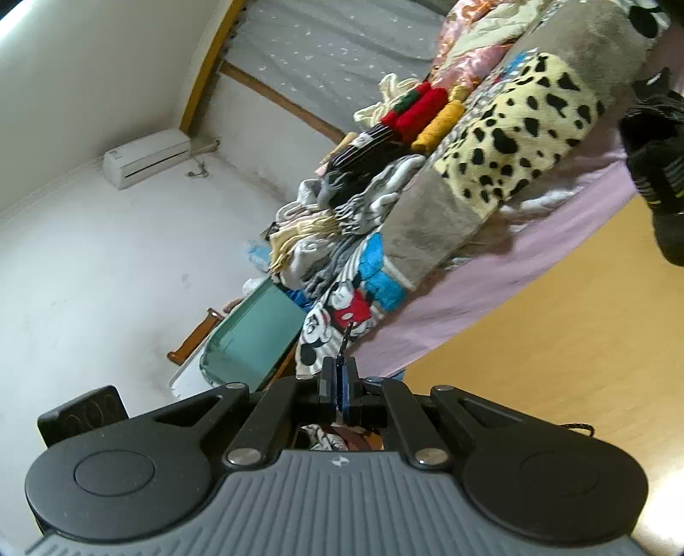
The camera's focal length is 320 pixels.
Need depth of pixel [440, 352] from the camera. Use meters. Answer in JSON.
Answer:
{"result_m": 0.512}
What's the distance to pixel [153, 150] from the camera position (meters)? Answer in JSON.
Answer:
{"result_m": 2.071}
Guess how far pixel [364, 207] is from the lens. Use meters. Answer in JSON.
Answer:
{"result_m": 0.657}
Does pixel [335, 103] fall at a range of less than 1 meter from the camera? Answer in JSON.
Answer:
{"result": false}
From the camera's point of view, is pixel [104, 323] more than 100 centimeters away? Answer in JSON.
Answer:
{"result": true}
